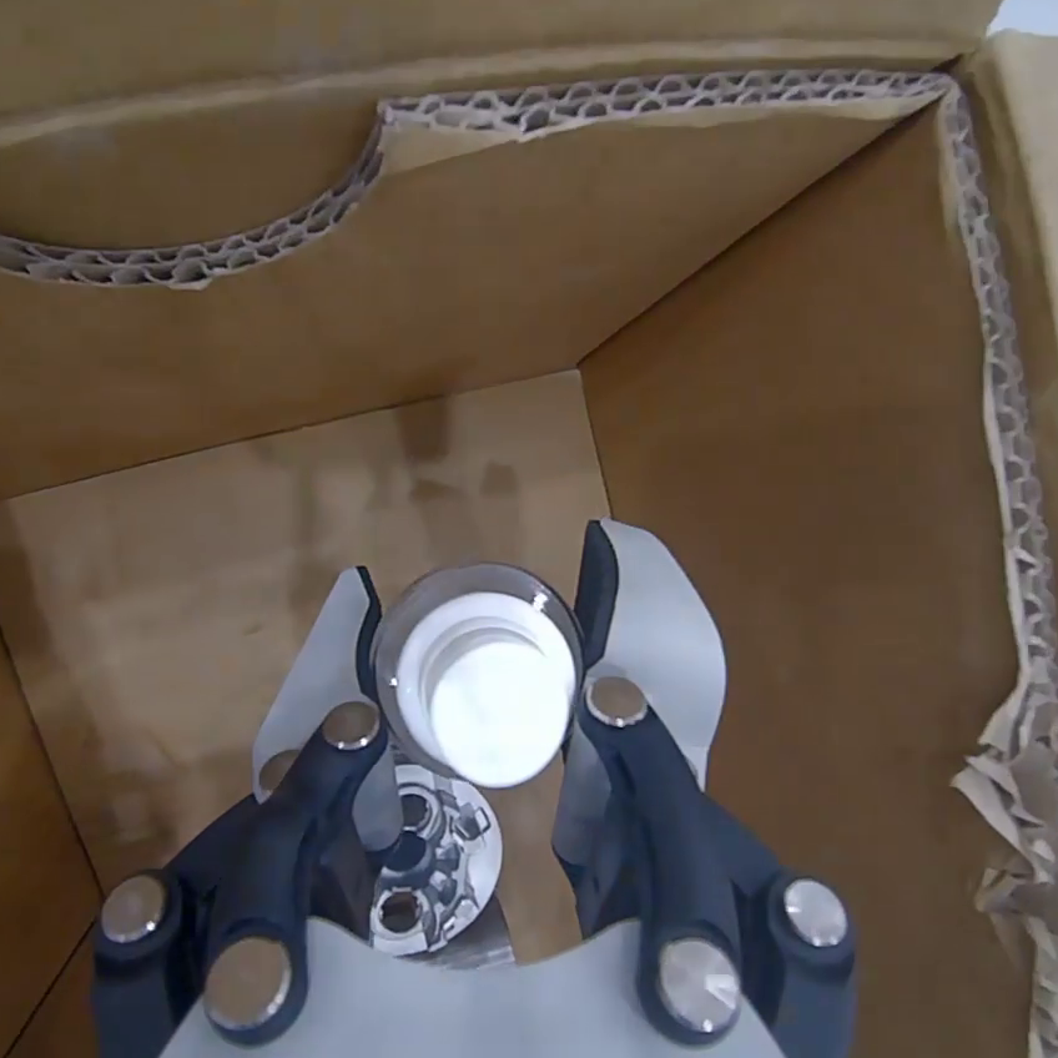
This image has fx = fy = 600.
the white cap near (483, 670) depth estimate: 0.09 m
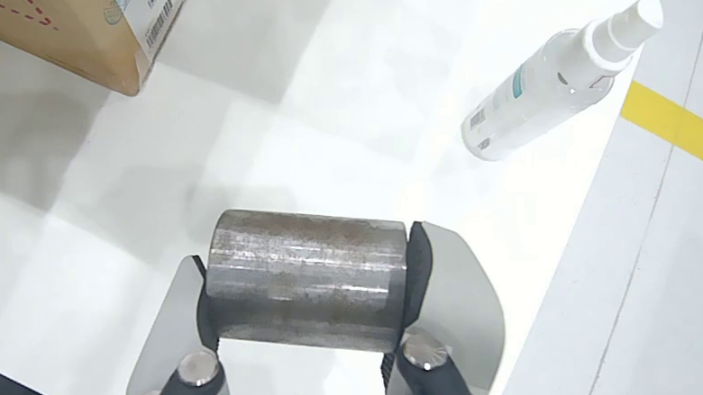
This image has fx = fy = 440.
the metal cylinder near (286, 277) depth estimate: 0.11 m
